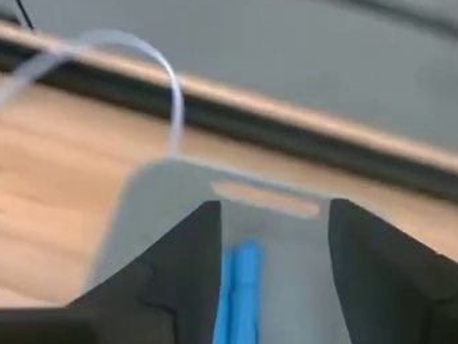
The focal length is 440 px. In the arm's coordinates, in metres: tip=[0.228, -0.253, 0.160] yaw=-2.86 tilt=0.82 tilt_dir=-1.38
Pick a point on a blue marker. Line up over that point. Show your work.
Blue marker: at (237, 309)
Where the gripper would land: (230, 294)
Offset right in the picture: about 0.005 m
Offset up in the picture: about -0.008 m
Picture right, in the arm's axes = (cos(yaw), sin(yaw)) = (cos(-2.86), sin(-2.86)) = (-0.961, -0.278)
Picture up, in the arm's axes = (-sin(yaw), cos(yaw)) = (0.278, -0.961)
Move = offset right * picture right + offset up * picture up = 0.005 * (-0.961, -0.278) + (-0.008) * (0.278, -0.961) = (-0.007, 0.006) m
New position = tip + move = (0.228, -0.253) + (-0.007, 0.006) = (0.221, -0.247) m
Distance to move = sqrt((-0.007)^2 + 0.006^2) = 0.009 m
Lined up before the move (within 0.02 m)? 0.009 < 0.02, so yes
